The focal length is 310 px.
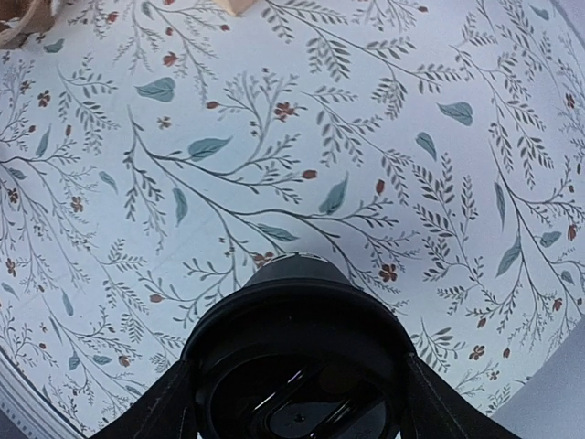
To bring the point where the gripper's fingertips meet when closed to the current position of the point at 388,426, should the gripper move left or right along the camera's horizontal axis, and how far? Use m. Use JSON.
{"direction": "right", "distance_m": 0.030}

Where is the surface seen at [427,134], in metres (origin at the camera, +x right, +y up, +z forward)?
(0.097, 0.060, 0.208)

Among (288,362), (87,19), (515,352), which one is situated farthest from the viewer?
(515,352)

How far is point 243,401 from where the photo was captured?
87mm

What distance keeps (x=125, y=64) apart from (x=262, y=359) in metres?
0.232

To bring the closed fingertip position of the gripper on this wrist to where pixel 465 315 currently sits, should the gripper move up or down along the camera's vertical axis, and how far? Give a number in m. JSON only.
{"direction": "down", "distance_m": 0.031}

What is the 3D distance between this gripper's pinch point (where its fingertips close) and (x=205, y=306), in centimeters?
14.8

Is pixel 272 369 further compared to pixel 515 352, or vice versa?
pixel 515 352

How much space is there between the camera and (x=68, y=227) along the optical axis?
216 millimetres

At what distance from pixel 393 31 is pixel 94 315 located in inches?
13.29

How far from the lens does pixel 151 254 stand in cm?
21.9

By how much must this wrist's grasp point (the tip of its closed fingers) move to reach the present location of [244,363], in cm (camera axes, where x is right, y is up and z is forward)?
(-1.6, 0.9, -0.9)

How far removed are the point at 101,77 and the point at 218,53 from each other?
0.100 meters

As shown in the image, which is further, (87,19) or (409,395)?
(87,19)

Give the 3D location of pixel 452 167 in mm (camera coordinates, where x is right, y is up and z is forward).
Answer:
(118, 37, 211)

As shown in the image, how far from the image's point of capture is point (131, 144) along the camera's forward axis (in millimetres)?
208

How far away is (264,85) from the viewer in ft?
0.666

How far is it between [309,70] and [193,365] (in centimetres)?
19.2

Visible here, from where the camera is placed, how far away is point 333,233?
0.217m

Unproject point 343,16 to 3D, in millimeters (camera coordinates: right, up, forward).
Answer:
(37, 149, 196)

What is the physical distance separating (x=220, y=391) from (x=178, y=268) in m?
0.149

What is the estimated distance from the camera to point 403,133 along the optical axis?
20.7 centimetres

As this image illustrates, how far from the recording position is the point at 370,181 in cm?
21.2

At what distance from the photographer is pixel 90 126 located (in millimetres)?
205

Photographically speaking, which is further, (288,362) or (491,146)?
(491,146)

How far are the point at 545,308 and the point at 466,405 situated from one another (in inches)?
10.48

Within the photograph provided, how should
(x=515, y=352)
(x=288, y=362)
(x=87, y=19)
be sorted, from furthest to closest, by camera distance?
(x=515, y=352)
(x=87, y=19)
(x=288, y=362)
